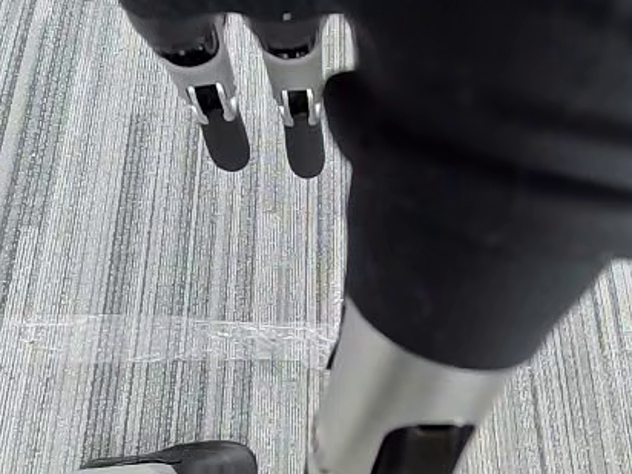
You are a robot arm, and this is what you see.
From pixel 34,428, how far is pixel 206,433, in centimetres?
17.8

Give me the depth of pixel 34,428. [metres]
0.524

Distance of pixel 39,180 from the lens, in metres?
0.600

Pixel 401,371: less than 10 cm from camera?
yep

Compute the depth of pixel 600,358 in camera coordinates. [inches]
26.7

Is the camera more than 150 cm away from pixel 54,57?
nope

